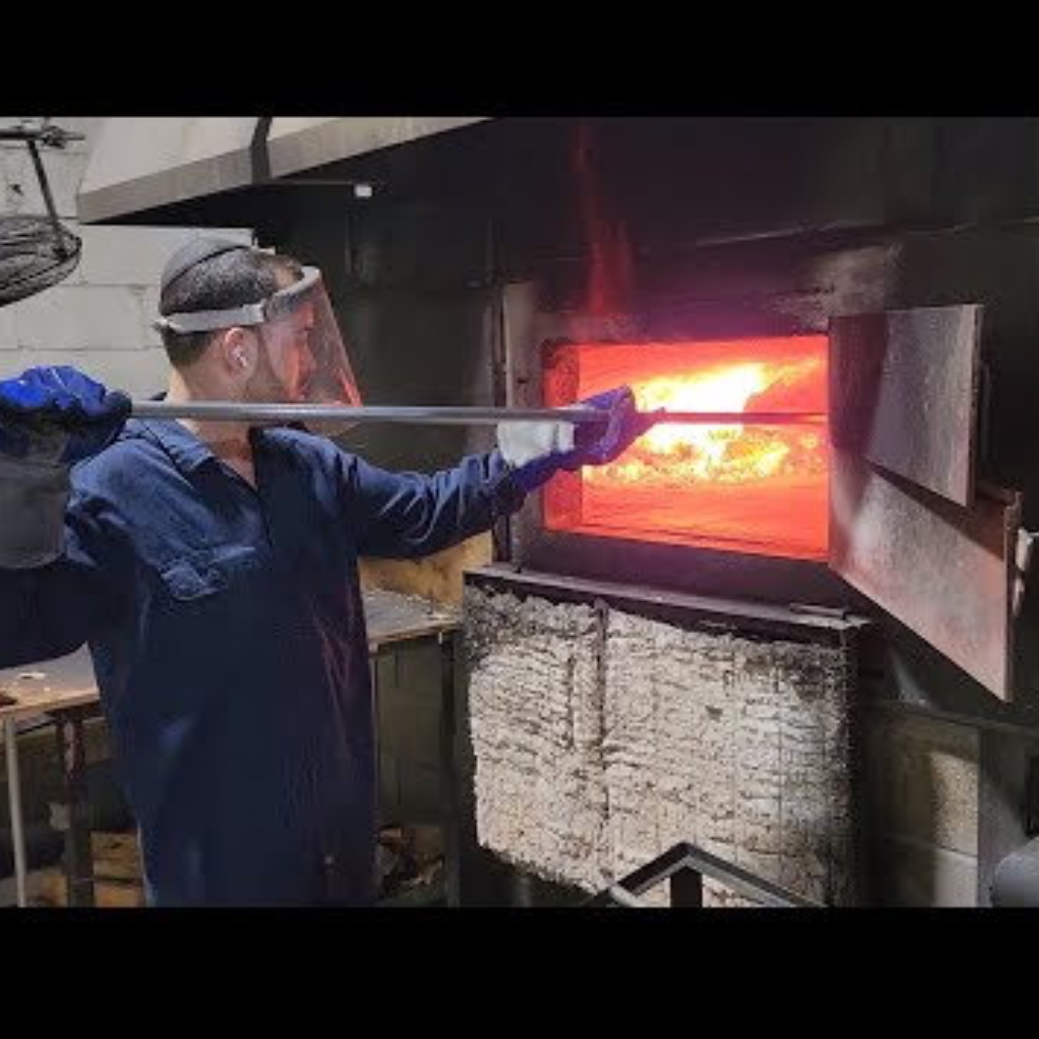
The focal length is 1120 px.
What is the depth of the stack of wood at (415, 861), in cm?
343.6
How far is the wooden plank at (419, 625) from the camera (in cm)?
318.0
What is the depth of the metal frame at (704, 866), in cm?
180.8
